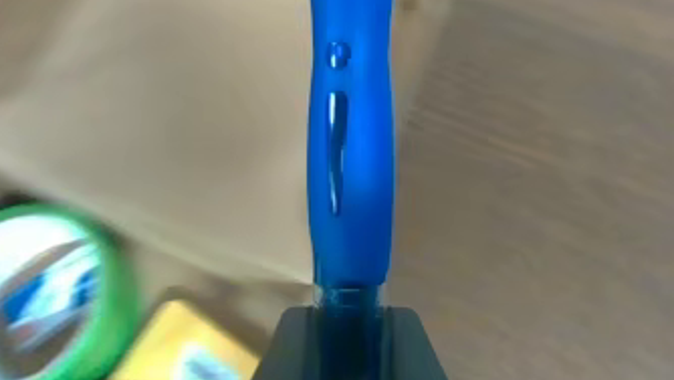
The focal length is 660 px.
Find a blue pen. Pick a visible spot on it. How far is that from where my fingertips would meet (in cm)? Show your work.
Where the fingertips would meet: at (352, 338), depth: about 9.5 cm
Blue pen: at (352, 120), depth: about 8.3 cm
Forward = object depth - fingertip depth = 8.3 - 9.5 = -1.2 cm
Right of the fingertips: about 0.0 cm
Down from the fingertips: about -3.2 cm
Straight-line distance = sqrt(forward^2 + right^2 + down^2) = sqrt((-1.2)^2 + 0.0^2 + (-3.2)^2) = 3.4 cm
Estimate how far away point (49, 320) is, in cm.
33.1
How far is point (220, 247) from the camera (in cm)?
26.0
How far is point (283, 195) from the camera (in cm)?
26.7
